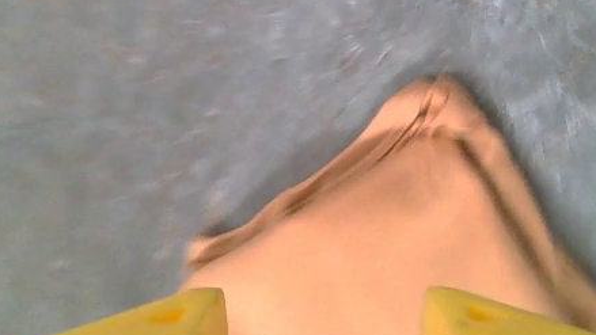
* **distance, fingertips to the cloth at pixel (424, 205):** 115 millimeters.
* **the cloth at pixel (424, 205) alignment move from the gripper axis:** Right: 38 millimeters / down: 48 millimeters.
